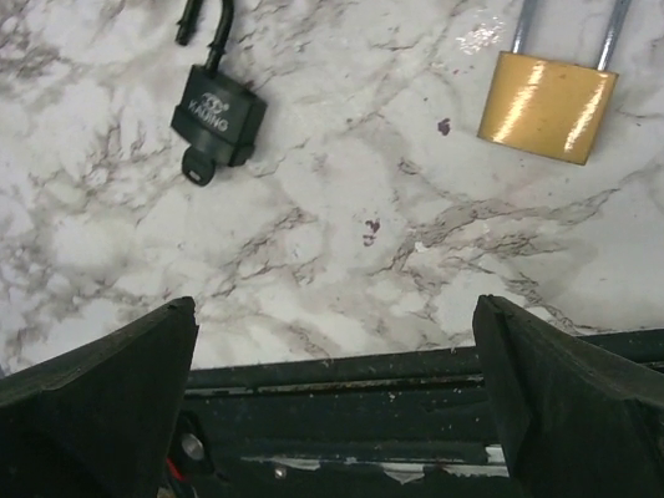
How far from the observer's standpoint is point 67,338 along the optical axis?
0.548 meters

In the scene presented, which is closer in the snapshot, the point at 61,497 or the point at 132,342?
the point at 61,497

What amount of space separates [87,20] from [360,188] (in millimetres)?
256

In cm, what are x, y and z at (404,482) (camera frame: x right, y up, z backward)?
(5.6, -18.1, -37.5)

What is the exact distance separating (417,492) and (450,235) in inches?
8.39

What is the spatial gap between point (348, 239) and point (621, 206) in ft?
0.543

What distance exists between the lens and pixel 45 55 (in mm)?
416

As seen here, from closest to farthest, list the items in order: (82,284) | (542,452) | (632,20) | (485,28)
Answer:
(542,452), (632,20), (485,28), (82,284)

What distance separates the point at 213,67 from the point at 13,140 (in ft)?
0.901

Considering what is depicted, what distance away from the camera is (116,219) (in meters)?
0.442

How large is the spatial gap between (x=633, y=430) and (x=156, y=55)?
1.237 ft

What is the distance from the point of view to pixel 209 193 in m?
0.379

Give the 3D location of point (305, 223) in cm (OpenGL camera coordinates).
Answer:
(-1.8, 1.8, -34.5)

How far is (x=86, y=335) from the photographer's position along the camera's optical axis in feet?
1.740

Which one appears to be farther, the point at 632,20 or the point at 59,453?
the point at 632,20

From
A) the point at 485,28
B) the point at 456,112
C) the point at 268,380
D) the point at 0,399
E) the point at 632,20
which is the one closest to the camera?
the point at 0,399

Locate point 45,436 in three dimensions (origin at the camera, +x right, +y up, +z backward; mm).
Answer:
(-47, -31, -83)

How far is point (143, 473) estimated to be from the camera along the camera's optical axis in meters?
0.118

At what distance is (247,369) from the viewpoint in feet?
1.405

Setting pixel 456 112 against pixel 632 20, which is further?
pixel 456 112

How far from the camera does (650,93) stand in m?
0.224

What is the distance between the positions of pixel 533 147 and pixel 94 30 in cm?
33.8

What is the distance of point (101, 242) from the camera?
0.464 metres
